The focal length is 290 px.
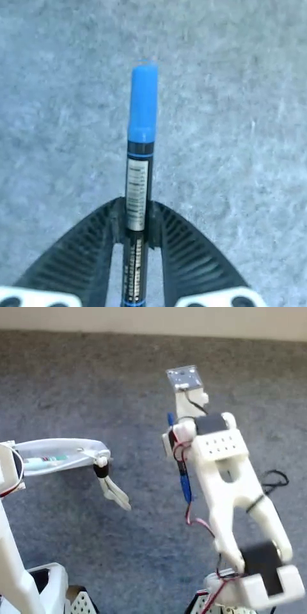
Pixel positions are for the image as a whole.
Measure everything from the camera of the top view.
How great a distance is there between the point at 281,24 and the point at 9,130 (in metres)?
0.194

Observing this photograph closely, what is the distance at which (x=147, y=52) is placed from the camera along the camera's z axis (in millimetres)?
192

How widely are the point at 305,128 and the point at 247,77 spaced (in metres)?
0.052

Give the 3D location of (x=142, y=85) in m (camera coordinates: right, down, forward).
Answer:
(-0.004, -0.026, 0.111)

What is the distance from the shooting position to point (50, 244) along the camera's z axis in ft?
0.659

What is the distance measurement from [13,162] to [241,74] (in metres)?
0.165

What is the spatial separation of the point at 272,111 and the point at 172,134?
0.224 feet

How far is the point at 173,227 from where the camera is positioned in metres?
0.110

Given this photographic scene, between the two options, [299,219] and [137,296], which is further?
[299,219]

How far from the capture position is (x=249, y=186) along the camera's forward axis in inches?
7.74

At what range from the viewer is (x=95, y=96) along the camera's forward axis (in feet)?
0.636

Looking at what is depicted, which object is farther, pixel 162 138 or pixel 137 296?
pixel 162 138

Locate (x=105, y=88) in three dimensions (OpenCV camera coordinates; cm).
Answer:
(-3.2, -4.4, 19.3)

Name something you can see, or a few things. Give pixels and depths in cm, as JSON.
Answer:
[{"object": "blue-capped pen", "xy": [139, 160], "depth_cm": 11.5}]

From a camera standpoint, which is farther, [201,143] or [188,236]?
[201,143]

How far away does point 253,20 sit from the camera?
19.0cm

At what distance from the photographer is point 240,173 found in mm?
196

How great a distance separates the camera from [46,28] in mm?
191
